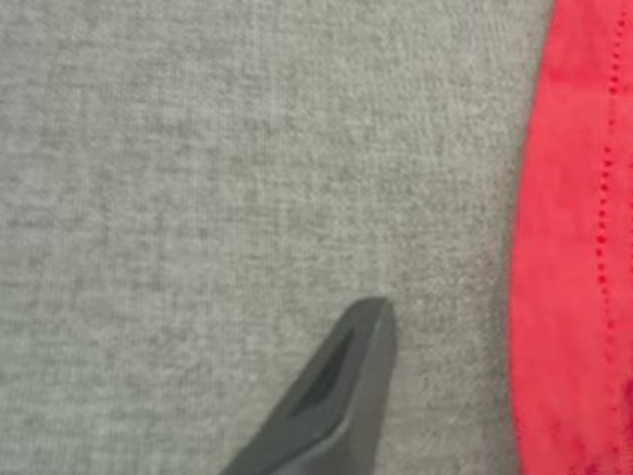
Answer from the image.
camera to point (88, 157) distance pls
Use centimeters. Format: JSON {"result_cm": 11.1}
I'd like the distance from the camera to point (194, 326). Use centimeters. Format: JSON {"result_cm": 9.6}
Where along the depth axis is point (479, 47), counting from the camera (centimeters)? Format: JSON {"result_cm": 12.3}
